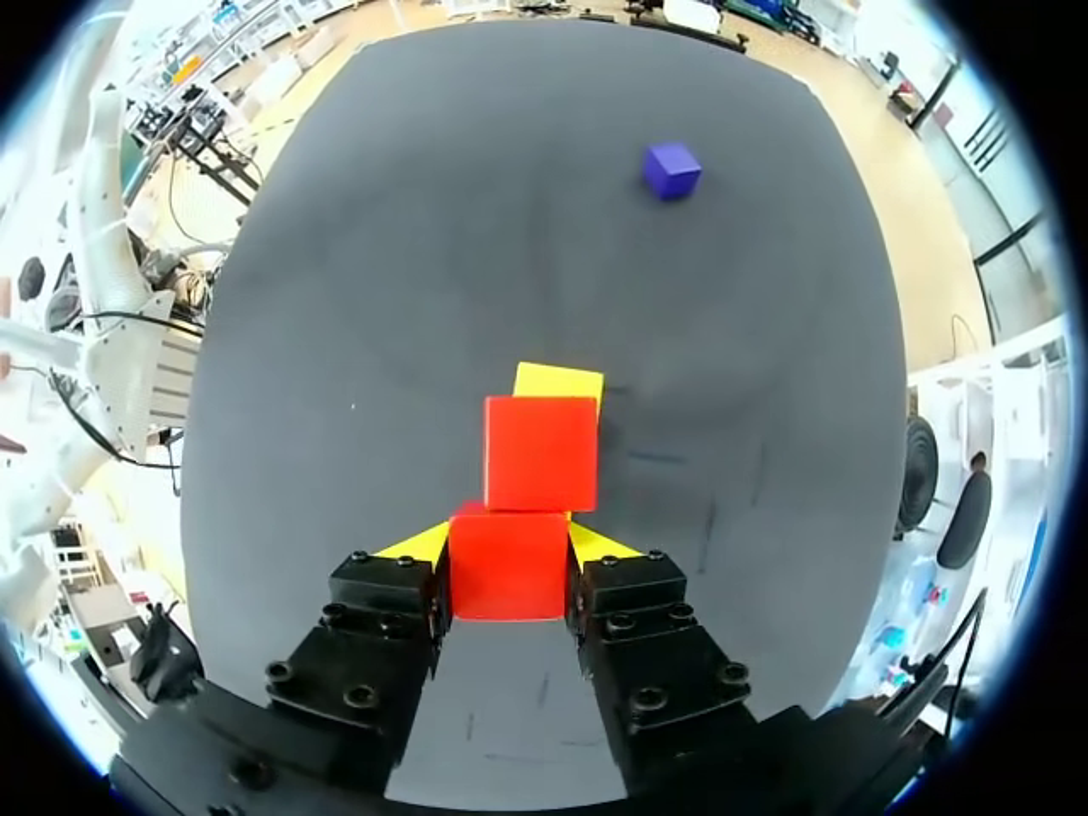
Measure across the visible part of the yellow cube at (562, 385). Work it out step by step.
True size ≈ 3.0 cm
Endpoints: (515, 377), (602, 393)
Size in pixels = √((602 − 515)² + (393 − 377)²) = 88 px
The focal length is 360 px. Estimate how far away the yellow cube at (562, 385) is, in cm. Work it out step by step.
Distance = focal length × true size ÷ size in pixels = 360 × 3.0 ÷ 88 = 12.3 cm
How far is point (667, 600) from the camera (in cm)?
6.5
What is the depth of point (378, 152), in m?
0.259
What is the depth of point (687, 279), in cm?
21.3
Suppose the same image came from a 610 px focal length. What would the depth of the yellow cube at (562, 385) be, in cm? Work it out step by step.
Distance = focal length × true size ÷ size in pixels = 610 × 3.0 ÷ 88 = 20.8 cm
